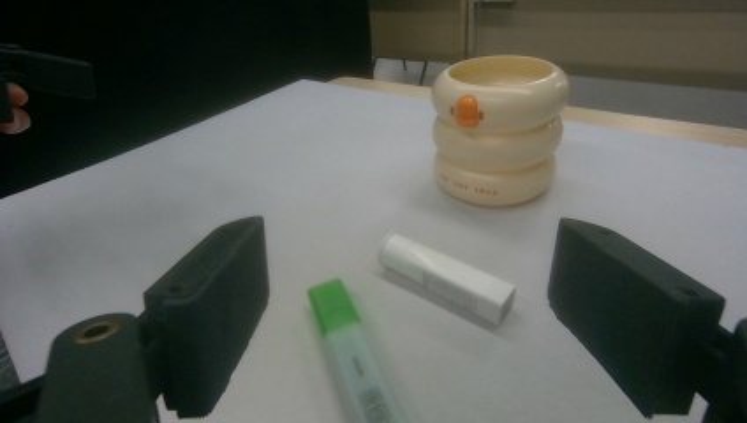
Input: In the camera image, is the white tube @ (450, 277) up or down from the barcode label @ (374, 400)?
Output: Up
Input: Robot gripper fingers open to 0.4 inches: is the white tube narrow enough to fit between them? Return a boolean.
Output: False
